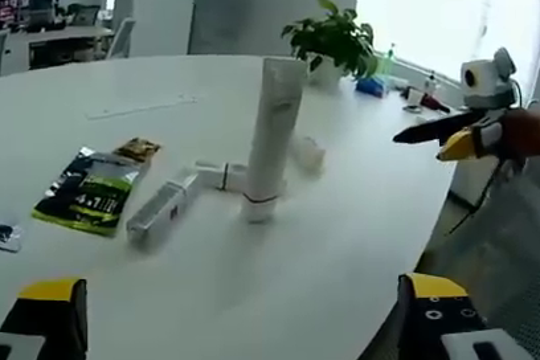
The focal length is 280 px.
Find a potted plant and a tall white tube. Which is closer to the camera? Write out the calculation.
Potted plant: pixel (336, 45), depth ≈ 96.6 cm
Tall white tube: pixel (283, 76), depth ≈ 25.0 cm
Depths: 25.0 < 96.6
Closer: tall white tube
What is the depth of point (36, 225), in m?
0.25
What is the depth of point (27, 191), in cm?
29.0
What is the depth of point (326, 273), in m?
0.27
